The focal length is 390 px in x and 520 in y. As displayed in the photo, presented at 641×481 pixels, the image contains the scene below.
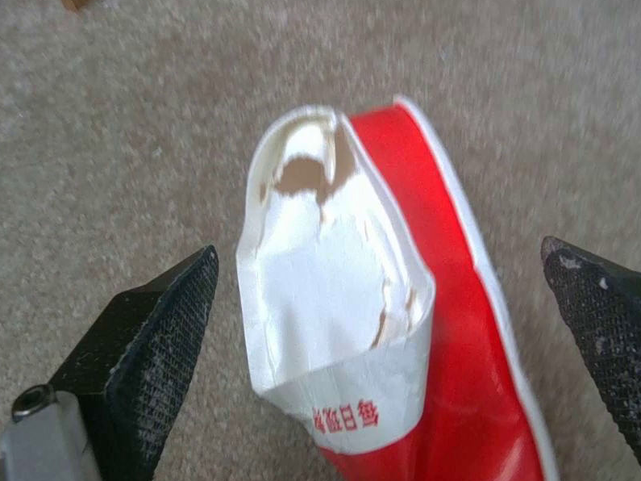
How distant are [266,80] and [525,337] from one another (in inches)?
7.41

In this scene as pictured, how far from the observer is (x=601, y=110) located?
22.4 cm

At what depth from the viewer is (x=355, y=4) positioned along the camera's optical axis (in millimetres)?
279

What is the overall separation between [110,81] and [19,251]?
0.10m

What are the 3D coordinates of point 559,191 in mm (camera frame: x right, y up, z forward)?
(130, 20, 204)

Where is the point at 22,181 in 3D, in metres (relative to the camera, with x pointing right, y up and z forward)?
(-0.169, 0.025, 0.234)

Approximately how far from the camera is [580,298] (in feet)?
0.33

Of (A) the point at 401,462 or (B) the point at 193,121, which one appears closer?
(A) the point at 401,462

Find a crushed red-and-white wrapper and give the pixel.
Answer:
[377, 319]

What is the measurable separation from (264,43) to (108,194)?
121mm

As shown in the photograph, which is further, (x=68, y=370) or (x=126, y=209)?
(x=126, y=209)

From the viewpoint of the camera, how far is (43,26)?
289mm

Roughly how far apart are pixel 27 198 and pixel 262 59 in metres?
0.15

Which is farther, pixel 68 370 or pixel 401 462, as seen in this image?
pixel 401 462

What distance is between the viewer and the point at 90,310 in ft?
0.65

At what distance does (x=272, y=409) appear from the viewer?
0.568 feet

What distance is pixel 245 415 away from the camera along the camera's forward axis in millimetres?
173

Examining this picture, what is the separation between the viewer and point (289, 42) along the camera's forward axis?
0.880ft
